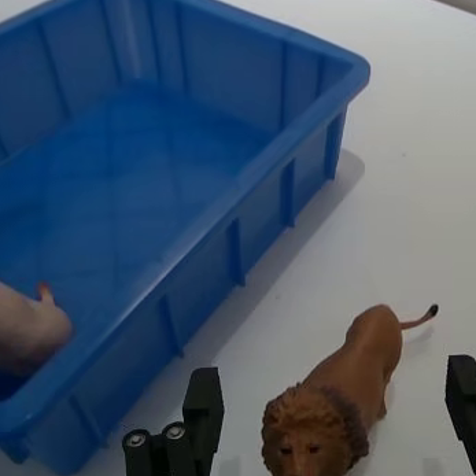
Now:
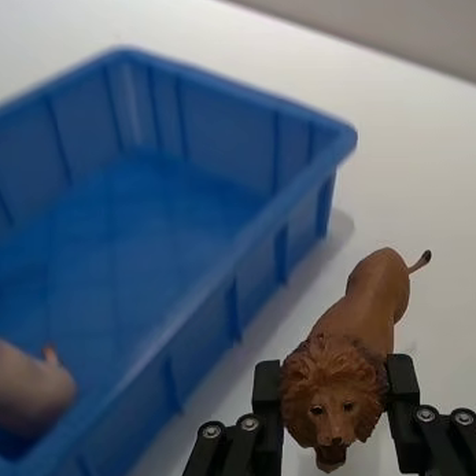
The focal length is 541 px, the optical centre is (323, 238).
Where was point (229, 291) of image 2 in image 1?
[231, 232]
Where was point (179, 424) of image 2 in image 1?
[180, 366]
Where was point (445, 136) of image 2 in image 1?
[462, 75]
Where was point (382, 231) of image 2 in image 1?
[394, 175]
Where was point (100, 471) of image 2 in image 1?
[95, 413]
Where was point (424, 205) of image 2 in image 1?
[438, 147]
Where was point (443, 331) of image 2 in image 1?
[454, 279]
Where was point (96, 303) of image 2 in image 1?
[93, 242]
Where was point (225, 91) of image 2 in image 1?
[229, 18]
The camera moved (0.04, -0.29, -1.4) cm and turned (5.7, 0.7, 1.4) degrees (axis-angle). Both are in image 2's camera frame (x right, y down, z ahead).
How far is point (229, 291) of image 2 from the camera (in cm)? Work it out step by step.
In image 1: (231, 232)
Lens distortion: small
With the camera's turn undone = (231, 232) rotated by (-5.7, -0.7, -1.4) degrees = (224, 288)
Shift in x = 224 - 229 = -5 px, too small to triangulate
Depth by eye ≈ 24.0 cm
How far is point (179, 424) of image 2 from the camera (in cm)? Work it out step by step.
In image 1: (180, 366)
Lens distortion: small
With the camera's turn undone = (180, 366) rotated by (-5.7, -0.7, -1.4) degrees = (172, 429)
Shift in x = 172 - 179 = -7 px, too small to triangulate
Depth by eye ≈ 23.9 cm
